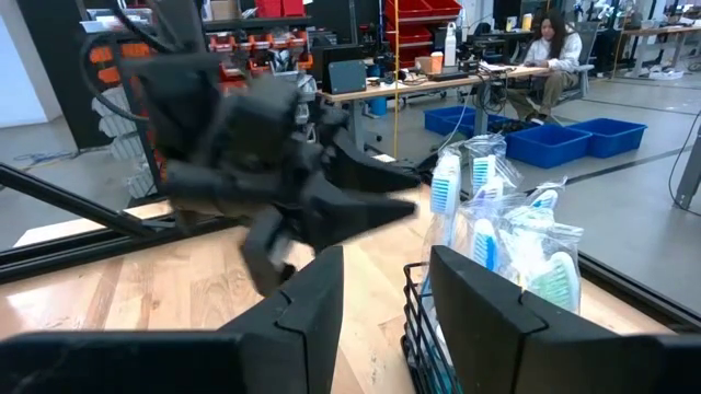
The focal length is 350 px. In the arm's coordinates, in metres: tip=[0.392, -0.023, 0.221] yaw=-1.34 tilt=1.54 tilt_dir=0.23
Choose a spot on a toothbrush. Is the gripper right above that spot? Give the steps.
Toothbrush: at (553, 286)
Going straight down, the gripper lands: below the image
Error right in the image ≈ 0.066 m
Error up in the image ≈ 0.022 m
Image right, in the arm's axes = (cos(yaw), sin(yaw)) = (cos(-1.34), sin(-1.34)) = (0.229, -0.973)
Image up, in the arm's axes = (-sin(yaw), cos(yaw)) = (0.973, 0.229)
Move = error right × image right + error up × image up = 0.066 × (0.229, -0.973) + 0.022 × (0.973, 0.229) = (0.037, -0.059) m
Target = tip + move = (0.392, -0.023) + (0.037, -0.059) = (0.429, -0.082) m
Distance to move = √(0.037² + (-0.059)²) = 0.070 m
Lined up (within 0.02 m)? 0.070 ≥ 0.02, so no
